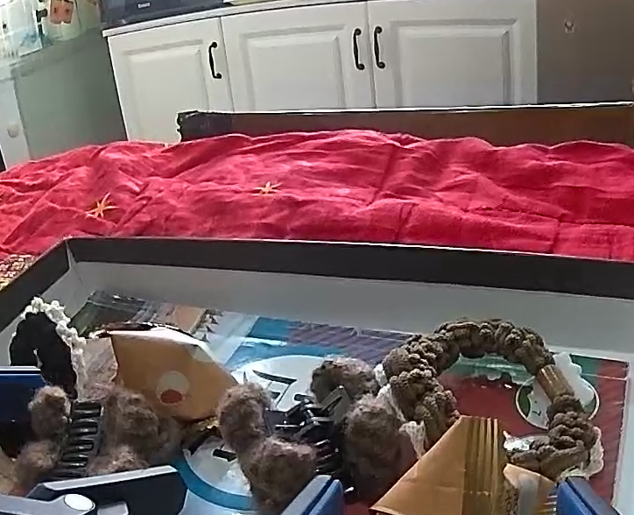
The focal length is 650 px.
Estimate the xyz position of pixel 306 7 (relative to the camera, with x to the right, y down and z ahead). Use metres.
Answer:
(-0.052, -0.671, 1.672)

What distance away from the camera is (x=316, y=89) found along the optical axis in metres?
1.77

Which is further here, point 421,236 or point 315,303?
point 421,236

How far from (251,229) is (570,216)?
0.18m

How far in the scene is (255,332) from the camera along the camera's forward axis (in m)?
0.28

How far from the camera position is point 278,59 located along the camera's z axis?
5.821ft

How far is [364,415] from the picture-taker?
18.1 cm

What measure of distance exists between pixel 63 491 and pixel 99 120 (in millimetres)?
2228

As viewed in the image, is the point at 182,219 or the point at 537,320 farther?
the point at 182,219

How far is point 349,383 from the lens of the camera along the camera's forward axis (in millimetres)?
198

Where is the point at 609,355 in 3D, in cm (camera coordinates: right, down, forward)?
(10.9, 3.6, 22.6)

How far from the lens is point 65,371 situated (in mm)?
239

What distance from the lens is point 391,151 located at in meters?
0.44

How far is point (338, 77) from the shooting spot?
1730 mm

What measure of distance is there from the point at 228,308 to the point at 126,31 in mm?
1868

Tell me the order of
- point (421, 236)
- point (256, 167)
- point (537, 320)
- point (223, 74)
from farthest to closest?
point (223, 74)
point (256, 167)
point (421, 236)
point (537, 320)

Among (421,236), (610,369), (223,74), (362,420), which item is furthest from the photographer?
(223,74)

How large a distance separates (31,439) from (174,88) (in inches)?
73.52

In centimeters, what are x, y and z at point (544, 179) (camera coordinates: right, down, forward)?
(13.8, -5.0, 38.3)

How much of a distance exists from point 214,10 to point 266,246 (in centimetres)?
166.6

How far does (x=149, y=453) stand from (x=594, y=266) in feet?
0.56

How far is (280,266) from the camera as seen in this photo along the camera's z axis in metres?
0.28

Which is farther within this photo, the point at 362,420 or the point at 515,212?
the point at 515,212
